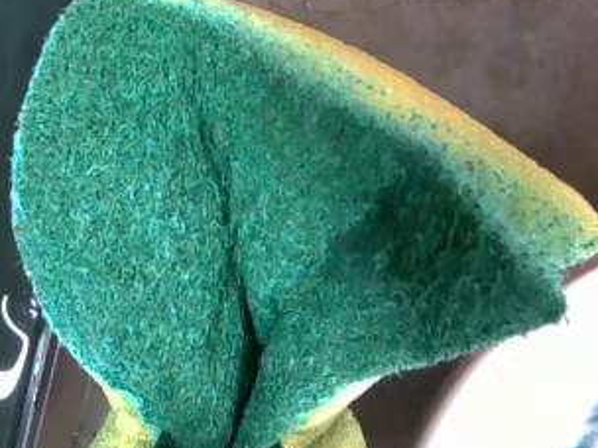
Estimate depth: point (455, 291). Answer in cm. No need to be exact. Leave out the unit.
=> 9
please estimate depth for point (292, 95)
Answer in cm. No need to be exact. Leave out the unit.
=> 9
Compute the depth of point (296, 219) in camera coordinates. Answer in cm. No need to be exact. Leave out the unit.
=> 9
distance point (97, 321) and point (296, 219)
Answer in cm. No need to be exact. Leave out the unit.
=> 3
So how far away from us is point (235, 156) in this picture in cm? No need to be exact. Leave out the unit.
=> 9
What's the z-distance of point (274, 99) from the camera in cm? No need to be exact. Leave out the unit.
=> 9
